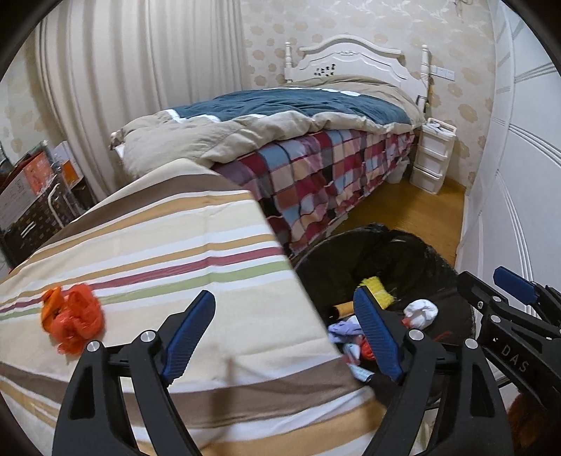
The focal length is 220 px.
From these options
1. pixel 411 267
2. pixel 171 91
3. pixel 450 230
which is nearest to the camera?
pixel 411 267

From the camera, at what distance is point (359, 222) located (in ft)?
3.955

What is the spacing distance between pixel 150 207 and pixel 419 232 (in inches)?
52.38

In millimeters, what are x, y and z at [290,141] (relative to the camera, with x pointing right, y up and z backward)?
(23, 240, -511)

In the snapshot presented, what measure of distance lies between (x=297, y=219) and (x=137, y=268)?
47.5 cm

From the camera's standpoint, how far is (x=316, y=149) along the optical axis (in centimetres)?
57.0

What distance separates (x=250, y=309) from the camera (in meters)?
0.159

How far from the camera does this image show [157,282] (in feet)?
0.594

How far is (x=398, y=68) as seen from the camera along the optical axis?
1.220 meters

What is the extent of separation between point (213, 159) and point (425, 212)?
1.426 metres

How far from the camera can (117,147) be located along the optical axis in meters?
0.726

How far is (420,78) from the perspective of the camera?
1143 mm

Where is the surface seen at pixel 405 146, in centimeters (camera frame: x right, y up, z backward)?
(84.8, 61.2, -121.0)

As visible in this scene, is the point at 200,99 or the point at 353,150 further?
the point at 200,99

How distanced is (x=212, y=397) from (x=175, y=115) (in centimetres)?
107.1

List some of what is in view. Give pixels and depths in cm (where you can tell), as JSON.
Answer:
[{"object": "striped bench", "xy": [196, 246], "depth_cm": 21.5}, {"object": "orange plastic bag", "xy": [72, 317]}]

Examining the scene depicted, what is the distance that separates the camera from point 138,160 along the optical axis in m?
0.414

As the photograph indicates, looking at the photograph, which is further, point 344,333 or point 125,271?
point 344,333
